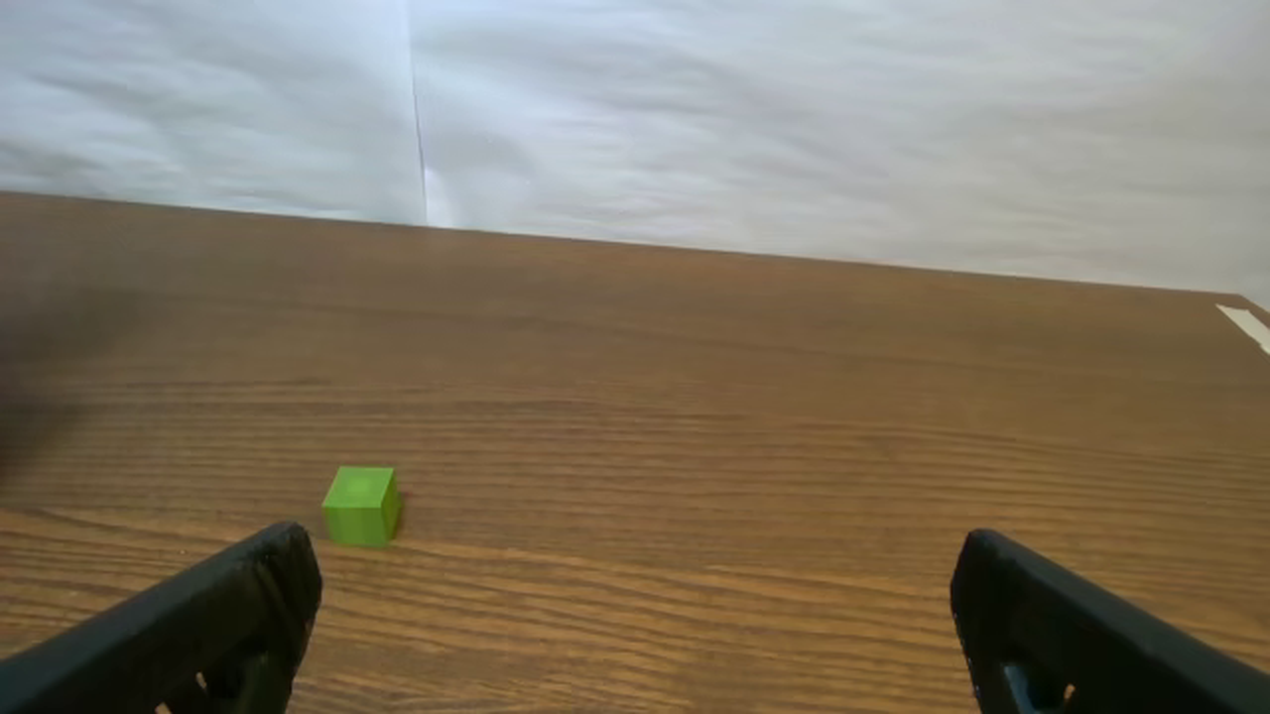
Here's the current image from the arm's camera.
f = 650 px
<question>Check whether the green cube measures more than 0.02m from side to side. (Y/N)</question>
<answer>Y</answer>
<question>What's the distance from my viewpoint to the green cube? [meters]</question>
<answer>roughly 0.299m</answer>
